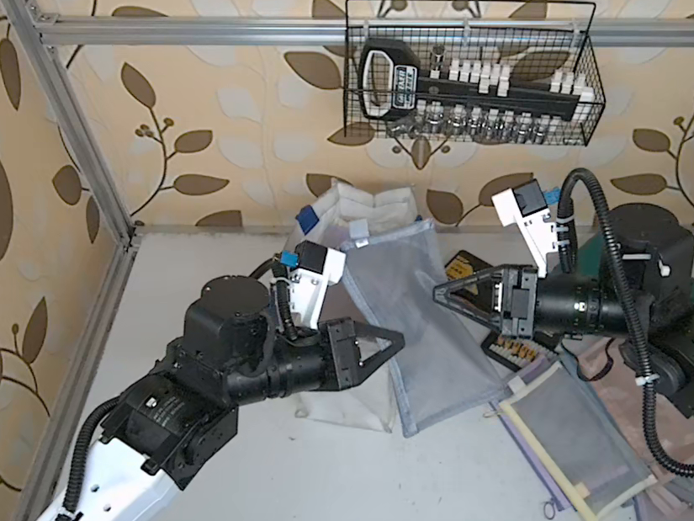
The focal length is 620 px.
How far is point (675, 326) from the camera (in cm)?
52.7
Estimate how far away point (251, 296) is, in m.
0.508
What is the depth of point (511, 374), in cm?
101.7
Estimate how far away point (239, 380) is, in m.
0.542
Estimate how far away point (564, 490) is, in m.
0.885
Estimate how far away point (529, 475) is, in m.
0.923
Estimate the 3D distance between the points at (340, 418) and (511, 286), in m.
0.470
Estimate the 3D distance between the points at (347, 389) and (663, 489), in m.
0.560
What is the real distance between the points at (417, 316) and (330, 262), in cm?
12.3
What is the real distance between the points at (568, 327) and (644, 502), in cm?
45.4
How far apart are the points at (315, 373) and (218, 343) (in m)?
0.115
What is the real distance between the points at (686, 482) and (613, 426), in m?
0.120
